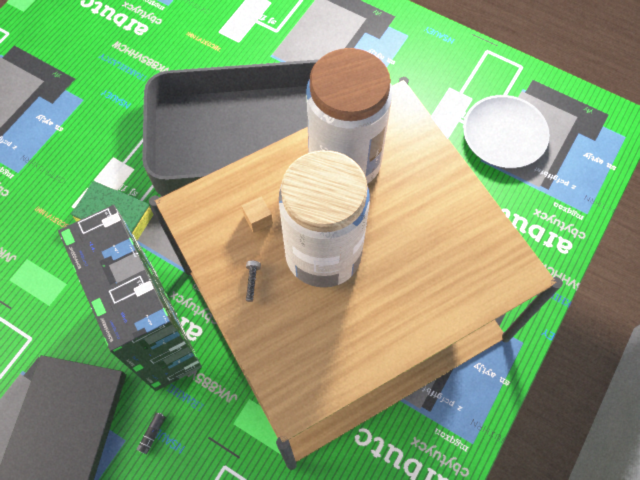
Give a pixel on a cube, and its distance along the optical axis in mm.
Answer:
(257, 214), 712 mm

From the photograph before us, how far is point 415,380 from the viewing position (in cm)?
87.5

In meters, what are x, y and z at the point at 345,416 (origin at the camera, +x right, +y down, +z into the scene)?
(0.032, 0.224, 0.857)

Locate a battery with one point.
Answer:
[151,433]

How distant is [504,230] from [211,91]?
540mm

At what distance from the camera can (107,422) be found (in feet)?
2.77

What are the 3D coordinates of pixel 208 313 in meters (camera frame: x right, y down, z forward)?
(-0.152, 0.100, 0.918)

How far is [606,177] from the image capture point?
1.00 metres

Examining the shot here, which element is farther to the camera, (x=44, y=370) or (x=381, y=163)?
(x=44, y=370)

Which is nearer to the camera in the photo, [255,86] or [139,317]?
[139,317]

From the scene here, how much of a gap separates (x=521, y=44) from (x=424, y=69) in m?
1.06

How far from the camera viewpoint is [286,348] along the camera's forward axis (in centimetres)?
67.9

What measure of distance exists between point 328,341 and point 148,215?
0.40 meters

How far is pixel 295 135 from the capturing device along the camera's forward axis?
0.78 meters

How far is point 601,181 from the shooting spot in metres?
1.00

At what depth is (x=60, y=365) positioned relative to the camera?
0.87 meters

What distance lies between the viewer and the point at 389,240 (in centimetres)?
72.6

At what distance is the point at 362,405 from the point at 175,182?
0.40 metres

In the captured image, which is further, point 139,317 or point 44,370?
point 44,370
